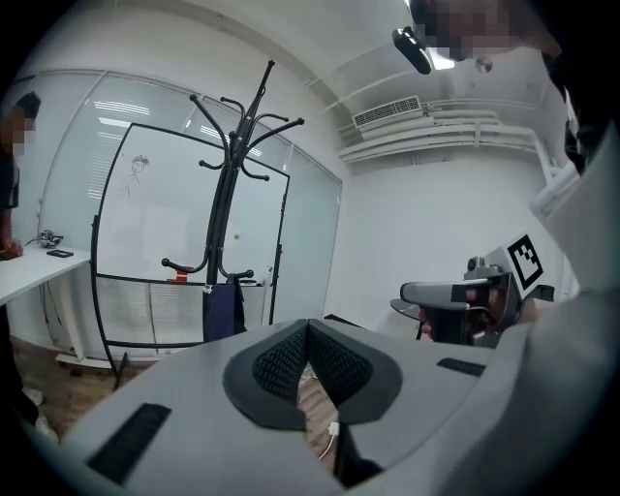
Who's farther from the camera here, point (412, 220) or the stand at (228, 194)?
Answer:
point (412, 220)
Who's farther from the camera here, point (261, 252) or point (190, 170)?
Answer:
point (261, 252)
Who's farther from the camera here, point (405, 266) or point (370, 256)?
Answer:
point (370, 256)
